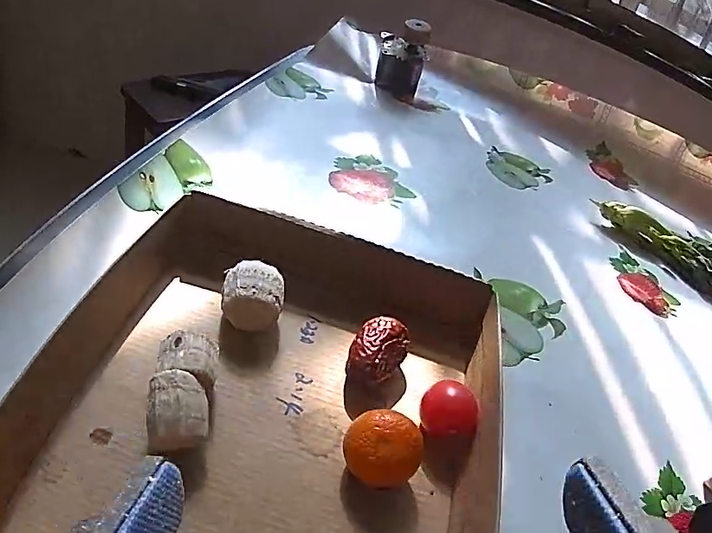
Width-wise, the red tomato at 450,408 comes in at 0.030 meters.
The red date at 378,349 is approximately 0.029 meters in width.
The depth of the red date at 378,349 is 0.277 meters.
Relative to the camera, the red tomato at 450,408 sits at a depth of 0.262 meters.
